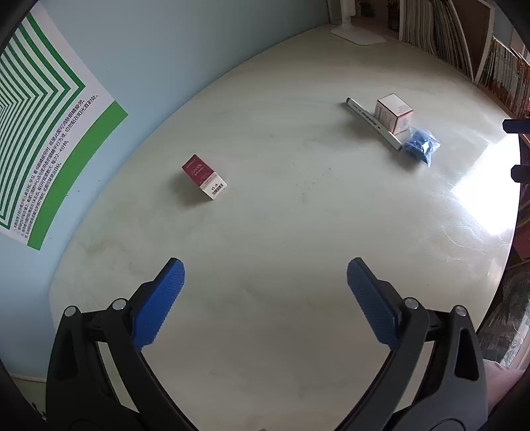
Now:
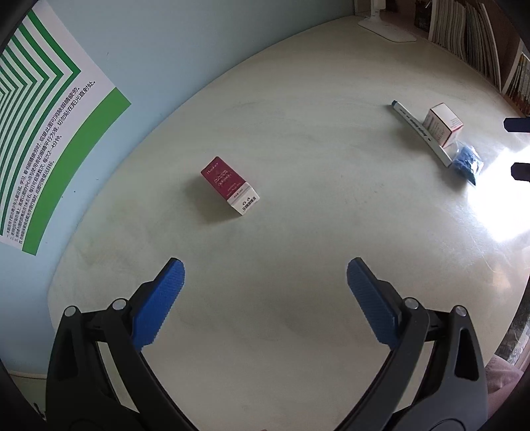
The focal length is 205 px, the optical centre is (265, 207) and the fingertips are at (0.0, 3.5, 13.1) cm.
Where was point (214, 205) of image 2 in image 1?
[193, 195]
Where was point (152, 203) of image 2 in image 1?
[144, 197]
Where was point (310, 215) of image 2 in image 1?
[266, 196]
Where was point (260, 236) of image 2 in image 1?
[226, 215]
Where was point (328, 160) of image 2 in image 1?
[284, 153]
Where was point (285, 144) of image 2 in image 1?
[250, 142]
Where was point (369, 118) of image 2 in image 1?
[325, 116]
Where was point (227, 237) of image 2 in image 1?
[201, 218]
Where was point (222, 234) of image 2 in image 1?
[197, 215]
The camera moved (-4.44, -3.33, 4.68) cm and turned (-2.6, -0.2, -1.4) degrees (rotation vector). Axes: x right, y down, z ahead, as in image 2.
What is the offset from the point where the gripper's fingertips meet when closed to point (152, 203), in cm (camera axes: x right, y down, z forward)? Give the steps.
Same point in image 1: (144, 197)
Lens distortion: too large to triangulate
Depth ~ 27.2 cm
Right of the camera ~ -17.0 cm
Down from the camera ~ -0.6 cm
Offset = (right, down, depth) - fingertips = (-17.0, -0.6, 27.2) - (0.0, 3.5, 13.1) = (-17.0, -4.1, 14.1) cm
Between the fingers? no
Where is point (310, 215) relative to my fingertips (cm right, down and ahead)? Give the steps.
Same point in image 1: (266, 196)
Lens distortion: small
Corrected for the turn = (266, 196) rotated by (2.6, 0.2, 1.4) degrees = (267, 187)
Parallax in x = 267 - 310 = -43 px
Pixels from centre = 267 - 265 = 2 px
Depth = (focal length * move right - pixels from centre * move ahead) / parallax = (205 * (-4.44) - 2 * 4.68) / (-43) = (-910.2 - 9.36) / (-43) = -919.56 / (-43) = 21.4 cm
Right of the camera = (x - centre x) * depth / focal length = (310 - 265) * 21.4 / 205 = 4.7 cm
Down from the camera = (y - centre y) * depth / focal length = (215 - 207) * 21.4 / 205 = 0.8 cm
Offset = (right, down, depth) - fingertips = (4.7, 0.8, 21.4) - (0.0, 3.5, 13.1) = (4.7, -2.7, 8.3) cm
Between the fingers? no
